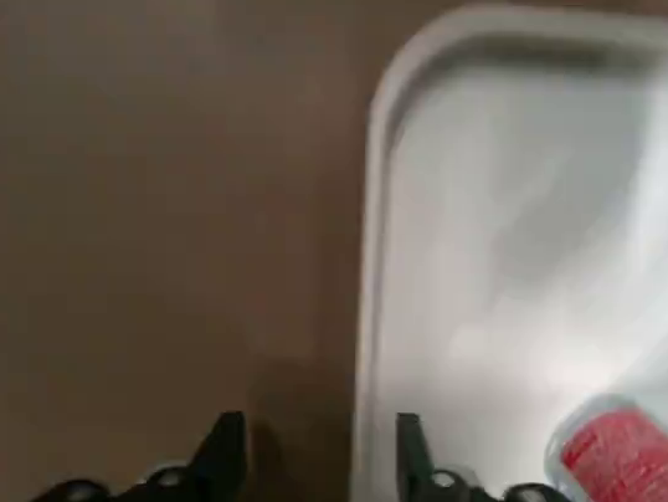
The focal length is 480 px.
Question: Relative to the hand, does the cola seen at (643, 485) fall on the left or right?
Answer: right

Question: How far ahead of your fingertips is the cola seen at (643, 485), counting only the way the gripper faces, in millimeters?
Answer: 11 millimeters

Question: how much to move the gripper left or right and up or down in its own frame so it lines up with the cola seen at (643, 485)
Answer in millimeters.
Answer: 113 millimeters to the right / 23 millimeters down

